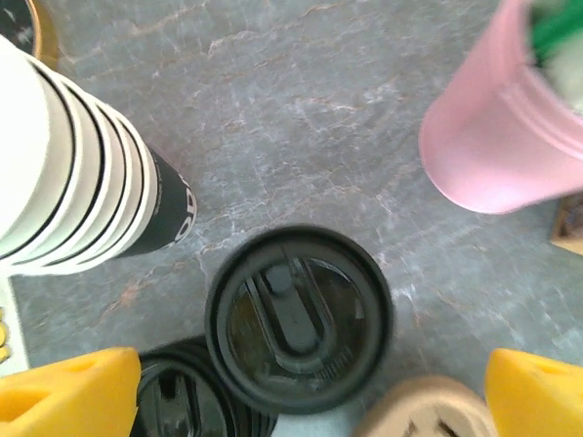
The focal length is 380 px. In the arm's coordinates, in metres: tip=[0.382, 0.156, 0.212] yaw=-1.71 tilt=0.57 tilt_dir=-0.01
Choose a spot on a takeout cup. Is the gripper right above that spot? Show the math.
Takeout cup: pixel (301, 318)
Where the gripper would land: (327, 323)
Gap right in the image ≈ -0.011 m
Gap up in the image ≈ 0.002 m
Image right, in the arm's axes = (cos(yaw), sin(yaw)) = (cos(-1.71), sin(-1.71)) = (-0.139, -0.990)
Image up, in the arm's axes = (-sin(yaw), cos(yaw)) = (0.990, -0.139)
Move = gap right × image right + gap up × image up = -0.011 × (-0.139, -0.990) + 0.002 × (0.990, -0.139) = (0.004, 0.011) m
New position = tip + move = (0.382, 0.156) + (0.004, 0.011) = (0.386, 0.167) m
Length of the move = √(0.004² + 0.011²) = 0.012 m
Lined up (within 0.02 m)? 0.012 < 0.02, so yes
